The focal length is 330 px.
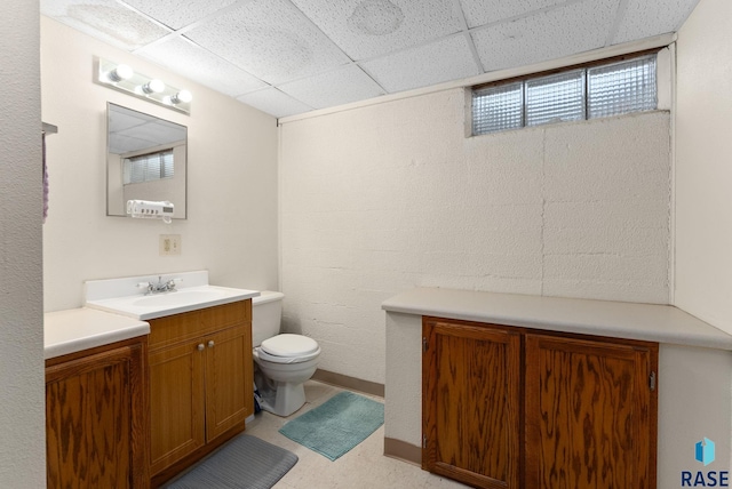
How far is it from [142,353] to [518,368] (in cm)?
176

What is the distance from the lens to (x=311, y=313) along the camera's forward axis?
117 inches

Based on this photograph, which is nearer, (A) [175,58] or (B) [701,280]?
(B) [701,280]

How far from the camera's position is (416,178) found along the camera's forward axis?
249 cm

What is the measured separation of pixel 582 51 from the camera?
6.35 feet

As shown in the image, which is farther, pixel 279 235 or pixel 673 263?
pixel 279 235

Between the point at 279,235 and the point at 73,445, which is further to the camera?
the point at 279,235

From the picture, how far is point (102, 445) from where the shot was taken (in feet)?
4.53

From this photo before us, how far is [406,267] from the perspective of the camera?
2545mm

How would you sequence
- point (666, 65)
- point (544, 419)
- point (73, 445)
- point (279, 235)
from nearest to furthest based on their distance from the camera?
point (73, 445) → point (544, 419) → point (666, 65) → point (279, 235)

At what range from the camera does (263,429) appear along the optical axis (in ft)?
7.21

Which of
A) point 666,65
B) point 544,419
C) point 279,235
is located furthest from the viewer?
point 279,235

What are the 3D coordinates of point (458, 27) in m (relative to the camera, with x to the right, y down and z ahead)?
(0.48, -1.14, 1.73)

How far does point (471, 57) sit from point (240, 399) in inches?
101

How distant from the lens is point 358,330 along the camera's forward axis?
275cm

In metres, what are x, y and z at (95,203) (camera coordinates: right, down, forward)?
(-1.55, -0.23, 1.89)

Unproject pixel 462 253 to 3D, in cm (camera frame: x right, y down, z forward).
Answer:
(69, 6, 235)

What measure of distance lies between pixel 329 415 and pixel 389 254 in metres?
1.26

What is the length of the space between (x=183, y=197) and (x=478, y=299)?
209cm

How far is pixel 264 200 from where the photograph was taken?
117 inches

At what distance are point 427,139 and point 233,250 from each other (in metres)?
1.75

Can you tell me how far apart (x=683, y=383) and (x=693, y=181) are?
0.95m

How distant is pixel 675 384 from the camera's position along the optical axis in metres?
1.37
